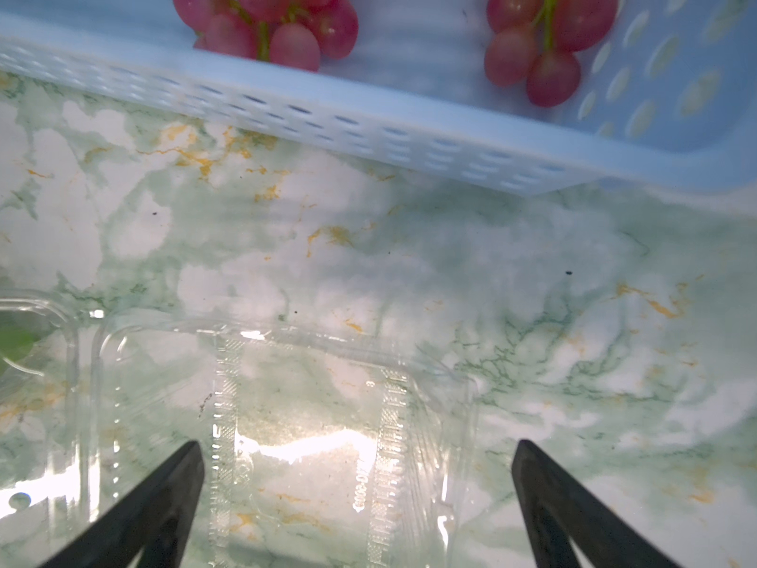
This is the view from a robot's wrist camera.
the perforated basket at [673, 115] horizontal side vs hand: right
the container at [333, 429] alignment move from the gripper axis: 9mm left, 48mm down
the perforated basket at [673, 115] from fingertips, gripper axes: 76mm right, 87mm up, 21mm forward
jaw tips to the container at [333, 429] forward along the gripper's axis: 49mm
